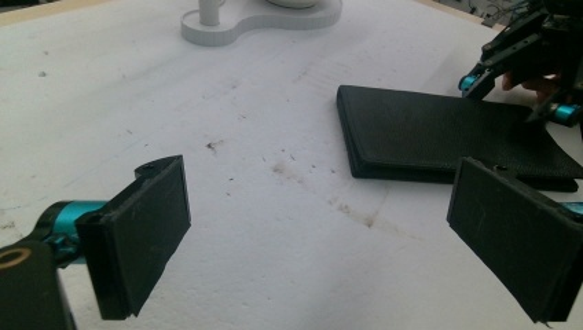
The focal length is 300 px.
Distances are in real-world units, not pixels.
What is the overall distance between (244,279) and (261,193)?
0.185 ft

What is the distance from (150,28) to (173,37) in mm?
30

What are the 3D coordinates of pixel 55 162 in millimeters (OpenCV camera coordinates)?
(-145, -1, 182)

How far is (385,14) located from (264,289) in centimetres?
44.4

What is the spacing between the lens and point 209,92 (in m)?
0.25

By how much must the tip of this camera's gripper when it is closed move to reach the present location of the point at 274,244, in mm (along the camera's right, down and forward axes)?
(-19, 37, 55)

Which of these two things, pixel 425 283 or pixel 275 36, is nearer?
pixel 425 283

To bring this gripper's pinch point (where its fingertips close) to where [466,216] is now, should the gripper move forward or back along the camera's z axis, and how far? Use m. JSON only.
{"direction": "back", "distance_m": 0.021}

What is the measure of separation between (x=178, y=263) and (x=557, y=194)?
10.81 inches

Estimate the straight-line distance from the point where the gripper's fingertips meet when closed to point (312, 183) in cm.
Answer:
9.0

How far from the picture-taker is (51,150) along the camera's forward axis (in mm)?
188

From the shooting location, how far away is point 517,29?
0.28 m

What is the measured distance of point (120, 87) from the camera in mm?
239

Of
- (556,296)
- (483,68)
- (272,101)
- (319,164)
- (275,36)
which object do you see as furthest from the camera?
(275,36)

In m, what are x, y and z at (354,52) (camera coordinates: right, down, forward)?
(0.072, -0.130, 0.346)

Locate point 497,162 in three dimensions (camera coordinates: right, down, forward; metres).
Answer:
(0.152, -0.002, 0.219)

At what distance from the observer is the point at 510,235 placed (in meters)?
0.07

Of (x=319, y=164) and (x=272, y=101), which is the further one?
(x=272, y=101)

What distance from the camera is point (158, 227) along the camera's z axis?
8.1cm

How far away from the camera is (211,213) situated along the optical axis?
0.17 metres

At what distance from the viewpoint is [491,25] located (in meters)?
0.54

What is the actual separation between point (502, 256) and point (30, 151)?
245 mm

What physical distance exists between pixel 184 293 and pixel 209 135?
0.11m

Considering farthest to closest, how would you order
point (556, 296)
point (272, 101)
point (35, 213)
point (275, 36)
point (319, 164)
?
point (275, 36) → point (272, 101) → point (319, 164) → point (35, 213) → point (556, 296)

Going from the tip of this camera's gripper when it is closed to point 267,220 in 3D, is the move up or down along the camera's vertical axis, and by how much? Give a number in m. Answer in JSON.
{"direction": "down", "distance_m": 0.026}

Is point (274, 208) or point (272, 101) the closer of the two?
point (274, 208)

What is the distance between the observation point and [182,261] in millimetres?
154
